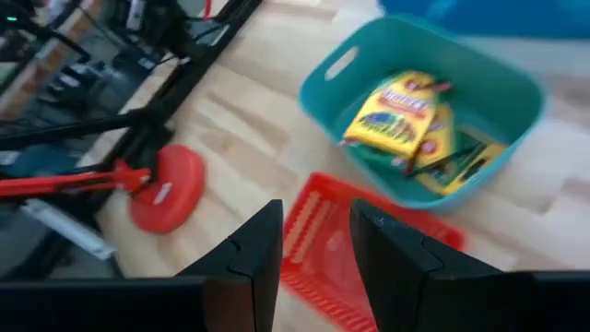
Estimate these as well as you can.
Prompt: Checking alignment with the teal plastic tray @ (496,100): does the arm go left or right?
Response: Right

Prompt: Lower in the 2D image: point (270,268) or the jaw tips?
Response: Point (270,268)

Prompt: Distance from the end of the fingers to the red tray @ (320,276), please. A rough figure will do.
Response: About 9 in

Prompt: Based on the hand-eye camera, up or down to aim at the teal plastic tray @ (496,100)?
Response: Up

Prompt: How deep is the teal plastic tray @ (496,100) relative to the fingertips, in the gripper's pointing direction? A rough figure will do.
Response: About 8 in

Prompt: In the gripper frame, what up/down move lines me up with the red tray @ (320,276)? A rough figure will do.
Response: Down: 7 in

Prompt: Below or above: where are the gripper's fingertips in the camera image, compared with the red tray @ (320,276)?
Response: Above

